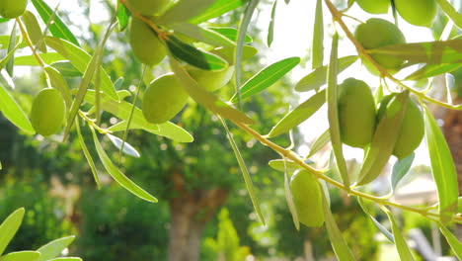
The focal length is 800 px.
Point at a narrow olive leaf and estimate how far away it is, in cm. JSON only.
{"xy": [334, 110], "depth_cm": 26.9}
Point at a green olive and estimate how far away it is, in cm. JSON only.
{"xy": [355, 113], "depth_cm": 29.2}
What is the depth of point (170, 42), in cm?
28.3
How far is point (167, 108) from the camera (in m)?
0.301
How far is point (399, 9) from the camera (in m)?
0.309
